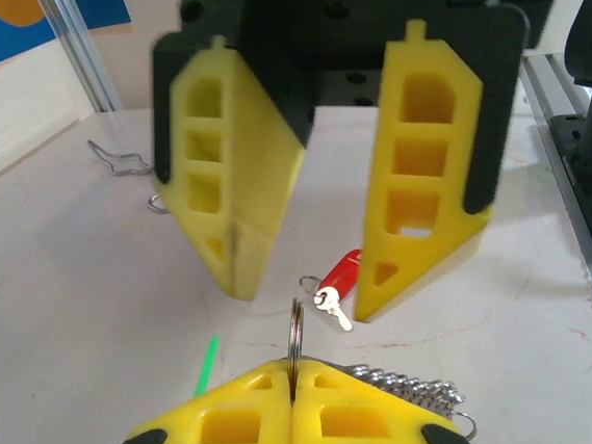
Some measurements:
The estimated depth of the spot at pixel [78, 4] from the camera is 71.8 centimeters.
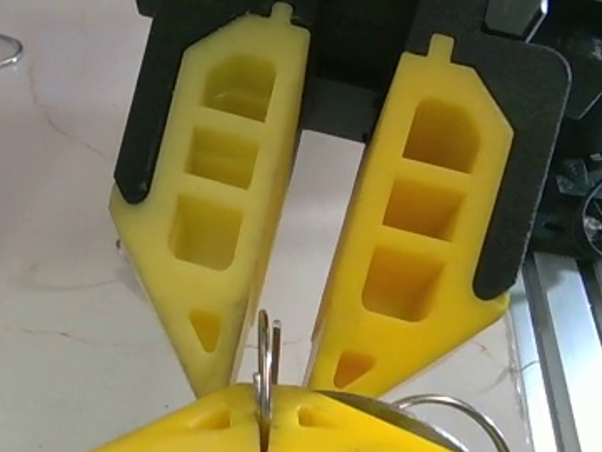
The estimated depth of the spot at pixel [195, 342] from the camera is 9.9 centimeters.
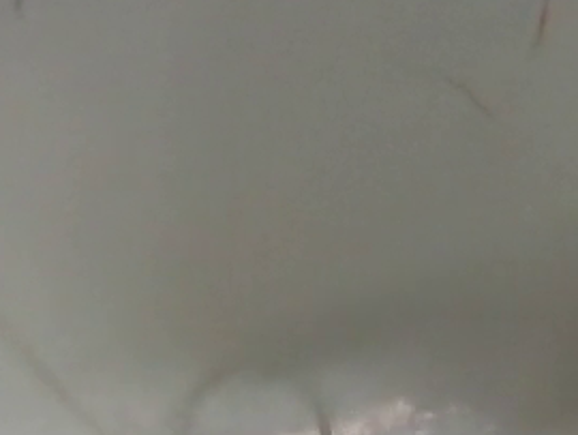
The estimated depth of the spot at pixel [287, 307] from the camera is 10.7 centimeters.
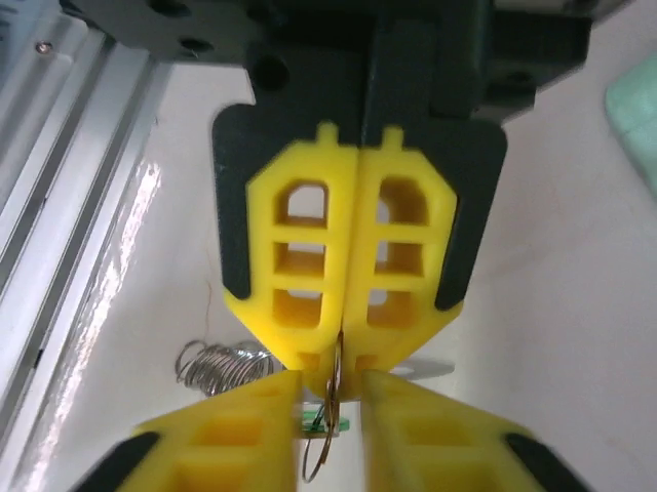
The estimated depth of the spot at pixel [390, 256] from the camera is 8.7 centimeters.
